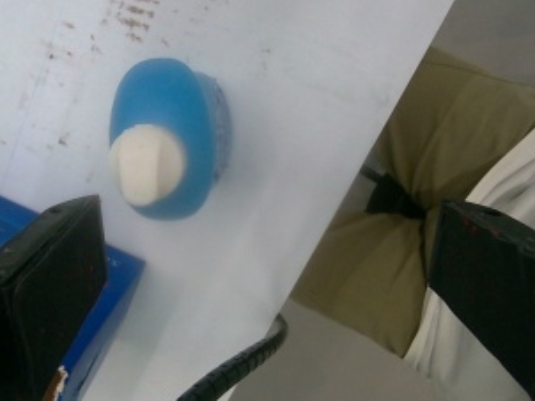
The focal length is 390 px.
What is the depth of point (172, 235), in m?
0.366
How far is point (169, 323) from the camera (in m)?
0.385
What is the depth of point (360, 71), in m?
0.329
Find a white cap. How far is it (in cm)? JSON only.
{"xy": [146, 157], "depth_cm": 15.6}
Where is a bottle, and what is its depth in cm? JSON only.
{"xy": [169, 130], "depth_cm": 16.8}
